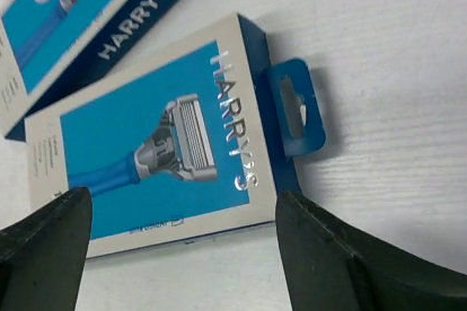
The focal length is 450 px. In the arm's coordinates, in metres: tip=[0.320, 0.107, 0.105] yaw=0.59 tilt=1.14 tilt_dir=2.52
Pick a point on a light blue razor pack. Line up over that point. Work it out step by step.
Light blue razor pack: at (182, 142)
Spot straight below the gripper: (302, 196)
Gap right in the picture ≈ -0.055 m
Gap up in the picture ≈ 0.029 m
Picture right, in the arm's axes = (cos(yaw), sin(yaw)) = (cos(0.59), sin(0.59)) = (0.831, 0.556)
Picture up, in the arm's axes = (-sin(yaw), cos(yaw)) = (-0.556, 0.831)
Move = gap right · picture right + gap up · picture up = -0.055 · (0.831, 0.556) + 0.029 · (-0.556, 0.831) = (-0.062, -0.006) m
Target = tip + move = (0.320, 0.107) + (-0.062, -0.006) = (0.258, 0.101) m
Length of the move = √((-0.062)² + (-0.006)²) = 0.062 m
Lined up to begin with (within 0.02 m)? 0.062 ≥ 0.02, so no
